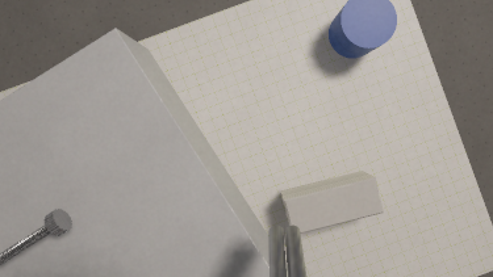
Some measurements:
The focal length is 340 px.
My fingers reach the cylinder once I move 57 mm to the right, 89 mm up and 106 mm forward.
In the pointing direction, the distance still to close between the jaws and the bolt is 23 mm.
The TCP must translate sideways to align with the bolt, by 127 mm to the left.
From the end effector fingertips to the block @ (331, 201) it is 85 mm.
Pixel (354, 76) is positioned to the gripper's right.
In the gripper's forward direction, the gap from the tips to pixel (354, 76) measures 133 mm.
